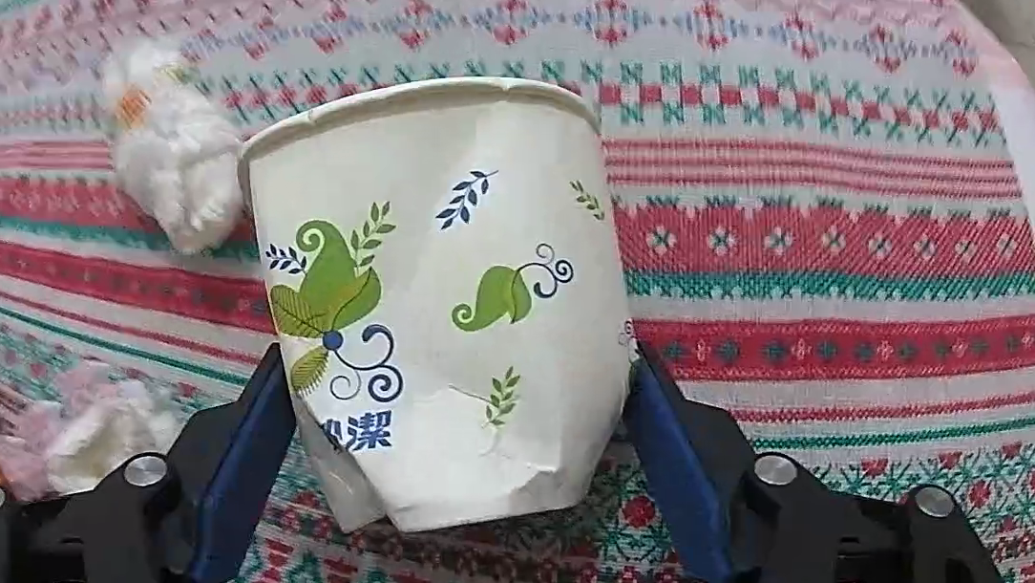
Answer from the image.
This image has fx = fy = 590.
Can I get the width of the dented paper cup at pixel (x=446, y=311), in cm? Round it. Maybe 7 centimetres.
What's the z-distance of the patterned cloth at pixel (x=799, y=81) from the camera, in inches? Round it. I'd say 6 inches.
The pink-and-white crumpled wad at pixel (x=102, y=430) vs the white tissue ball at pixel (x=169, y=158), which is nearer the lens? It looks like the pink-and-white crumpled wad is nearer.
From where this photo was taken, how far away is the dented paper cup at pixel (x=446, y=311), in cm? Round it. The camera is 10 centimetres from the dented paper cup at pixel (x=446, y=311).
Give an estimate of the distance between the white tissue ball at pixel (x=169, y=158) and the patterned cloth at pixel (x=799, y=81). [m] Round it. They're about 0.18 metres apart.
